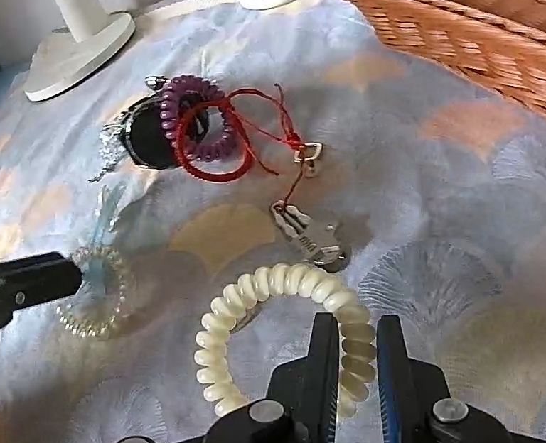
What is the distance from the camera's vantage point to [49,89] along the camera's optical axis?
426 mm

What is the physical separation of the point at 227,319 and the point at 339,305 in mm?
37

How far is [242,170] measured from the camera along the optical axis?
0.792 ft

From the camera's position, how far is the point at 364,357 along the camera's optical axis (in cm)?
11.7

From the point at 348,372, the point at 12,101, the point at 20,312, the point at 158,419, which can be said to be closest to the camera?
the point at 348,372

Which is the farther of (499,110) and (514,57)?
(499,110)

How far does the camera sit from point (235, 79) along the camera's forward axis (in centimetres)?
31.9

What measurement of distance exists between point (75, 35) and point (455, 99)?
1.535 ft

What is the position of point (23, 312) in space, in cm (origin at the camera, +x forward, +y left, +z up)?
(23.2, 15.4, -5.4)

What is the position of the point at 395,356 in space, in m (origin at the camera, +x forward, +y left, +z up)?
(0.091, -0.026, -0.030)

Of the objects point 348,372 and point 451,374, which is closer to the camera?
point 348,372

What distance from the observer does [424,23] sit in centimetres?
21.1

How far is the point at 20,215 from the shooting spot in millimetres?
301

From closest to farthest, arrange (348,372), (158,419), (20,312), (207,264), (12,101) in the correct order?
(348,372)
(158,419)
(207,264)
(20,312)
(12,101)

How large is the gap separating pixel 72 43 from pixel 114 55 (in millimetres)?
102

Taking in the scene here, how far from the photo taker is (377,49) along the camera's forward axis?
292 millimetres

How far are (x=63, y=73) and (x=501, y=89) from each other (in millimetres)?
436

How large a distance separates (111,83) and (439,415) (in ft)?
1.354

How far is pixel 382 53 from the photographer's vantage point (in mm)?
285

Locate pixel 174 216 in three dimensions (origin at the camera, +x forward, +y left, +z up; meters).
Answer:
(0.240, 0.055, 0.003)

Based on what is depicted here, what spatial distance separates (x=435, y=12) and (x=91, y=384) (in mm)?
246

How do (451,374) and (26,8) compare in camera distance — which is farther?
(26,8)

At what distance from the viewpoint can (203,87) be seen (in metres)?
0.254
